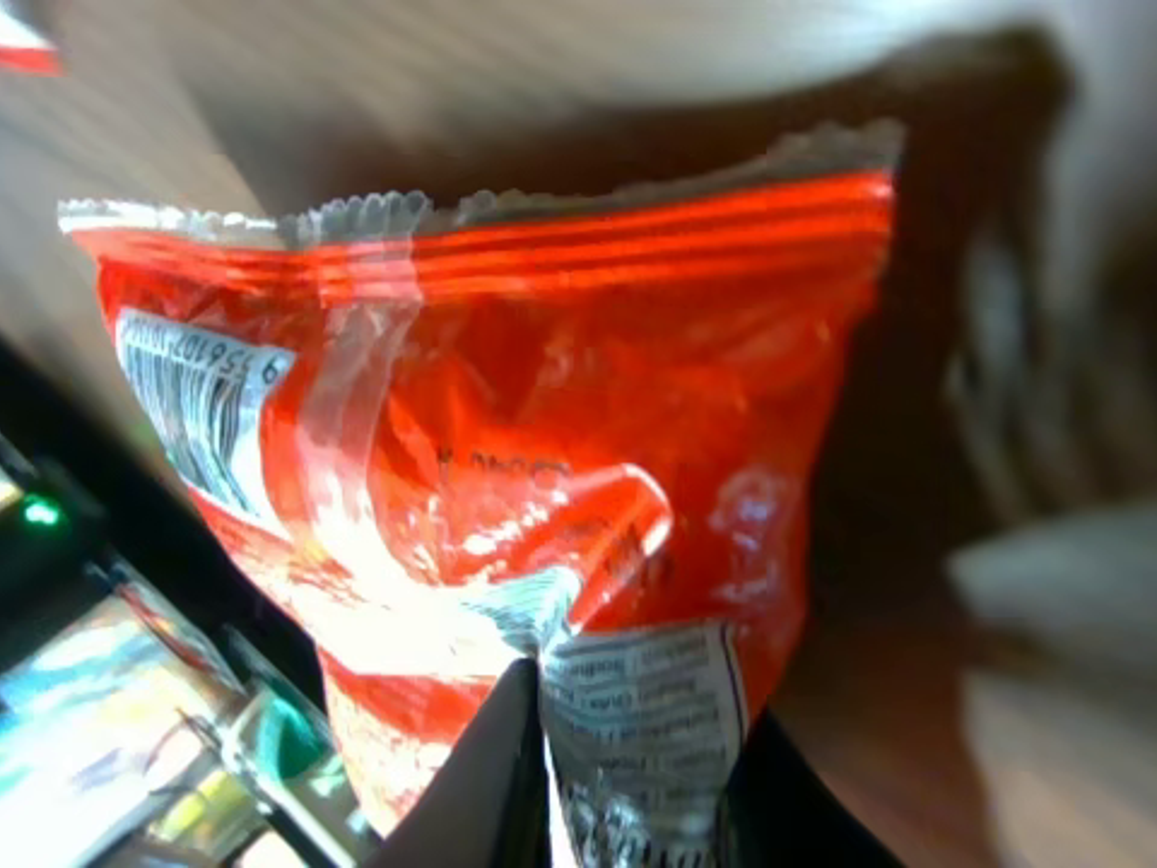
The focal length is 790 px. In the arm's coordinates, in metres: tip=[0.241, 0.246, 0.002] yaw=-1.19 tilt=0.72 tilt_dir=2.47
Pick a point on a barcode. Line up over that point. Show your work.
Barcode: pixel (203, 377)
Where the gripper would land: (686, 616)
Error right in the image ≈ -0.068 m
Error up in the image ≈ 0.021 m
Image right, in the arm's axes = (cos(yaw), sin(yaw)) = (cos(-1.19), sin(-1.19)) = (0.372, -0.928)
Image up, in the arm's axes = (-sin(yaw), cos(yaw)) = (0.928, 0.372)
Move = error right × image right + error up × image up = -0.068 × (0.372, -0.928) + 0.021 × (0.928, 0.372) = (-0.006, 0.071) m
New position = tip + move = (0.241, 0.246) + (-0.006, 0.071) = (0.235, 0.317) m
Distance to move = √((-0.006)² + 0.071²) = 0.071 m
Lined up before the move (within 0.02 m)? 0.071 ≥ 0.02, so no
